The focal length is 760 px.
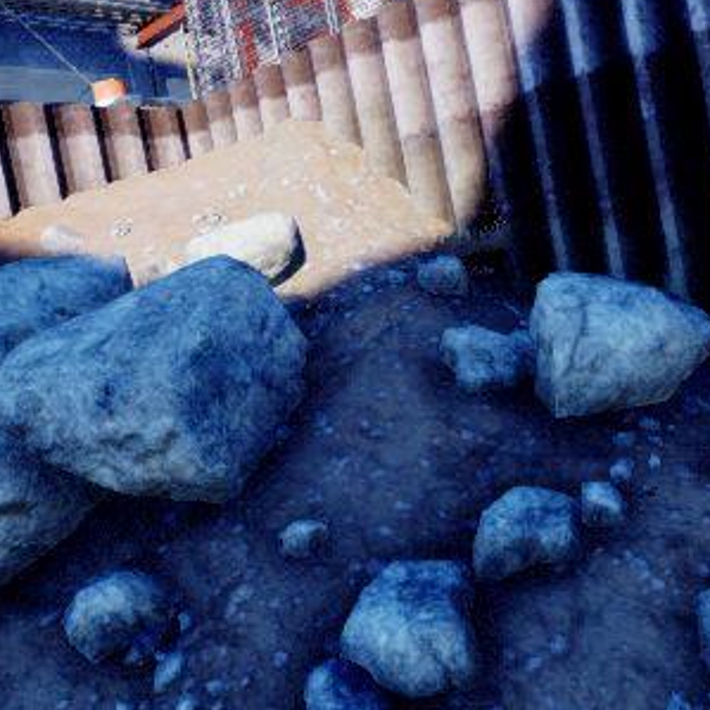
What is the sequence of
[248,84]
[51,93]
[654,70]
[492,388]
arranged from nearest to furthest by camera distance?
[492,388] → [654,70] → [248,84] → [51,93]

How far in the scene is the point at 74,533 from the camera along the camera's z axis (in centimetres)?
442

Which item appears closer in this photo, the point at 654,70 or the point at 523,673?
the point at 523,673

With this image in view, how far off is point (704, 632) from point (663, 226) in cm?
335

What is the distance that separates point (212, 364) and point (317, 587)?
1.30 metres

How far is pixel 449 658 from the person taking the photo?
2.93 metres

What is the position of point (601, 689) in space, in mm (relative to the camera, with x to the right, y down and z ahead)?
(924, 1223, 2812)

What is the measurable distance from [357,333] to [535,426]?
163 centimetres

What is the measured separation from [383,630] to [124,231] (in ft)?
19.3

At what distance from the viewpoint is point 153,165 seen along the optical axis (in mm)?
9624

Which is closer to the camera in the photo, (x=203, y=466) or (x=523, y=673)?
(x=523, y=673)

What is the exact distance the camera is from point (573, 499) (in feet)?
11.5

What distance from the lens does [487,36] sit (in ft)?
20.2

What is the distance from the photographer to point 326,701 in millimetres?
3065

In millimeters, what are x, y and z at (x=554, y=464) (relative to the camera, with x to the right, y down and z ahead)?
(1025, 546, 3800)

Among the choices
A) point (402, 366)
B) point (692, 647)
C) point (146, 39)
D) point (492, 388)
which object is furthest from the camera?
point (146, 39)

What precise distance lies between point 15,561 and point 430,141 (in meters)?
4.67

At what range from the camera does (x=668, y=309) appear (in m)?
3.96

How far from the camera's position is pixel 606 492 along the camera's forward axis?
11.1ft

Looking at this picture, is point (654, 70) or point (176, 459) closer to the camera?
point (176, 459)

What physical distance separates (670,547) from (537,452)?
915 mm

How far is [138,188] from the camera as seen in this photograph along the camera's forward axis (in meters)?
8.87

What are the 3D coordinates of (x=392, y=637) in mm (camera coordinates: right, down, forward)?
(175, 1047, 3022)
